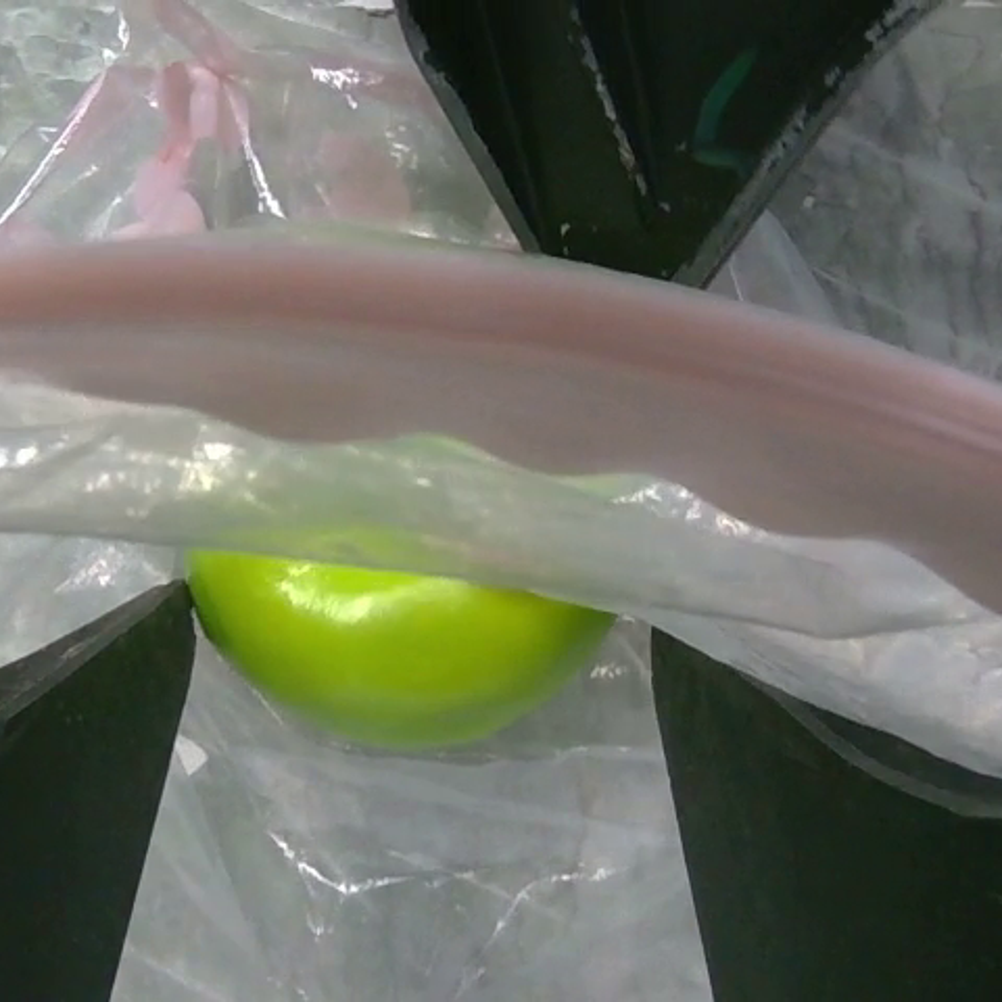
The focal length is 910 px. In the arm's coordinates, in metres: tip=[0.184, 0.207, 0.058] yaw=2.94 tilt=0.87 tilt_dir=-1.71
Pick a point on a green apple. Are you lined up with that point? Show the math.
Green apple: pixel (395, 648)
Going straight down, the gripper lands at: (415, 610)
Error right in the picture: about -0.003 m
Error up in the picture: about -0.005 m
Picture right, in the arm's axes = (cos(yaw), sin(yaw)) = (cos(2.94), sin(2.94)) = (-0.980, 0.200)
Picture up, in the arm's axes = (-sin(yaw), cos(yaw)) = (-0.200, -0.980)
Move = error right * picture right + error up * picture up = -0.003 * (-0.980, 0.200) + (-0.005) * (-0.200, -0.980) = (0.004, 0.004) m
Target = tip + move = (0.184, 0.207) + (0.004, 0.004) = (0.188, 0.211) m
Length of the move = sqrt(0.004^2 + 0.004^2) = 0.006 m
Lined up (within 0.02 m)? 0.006 < 0.02, so yes
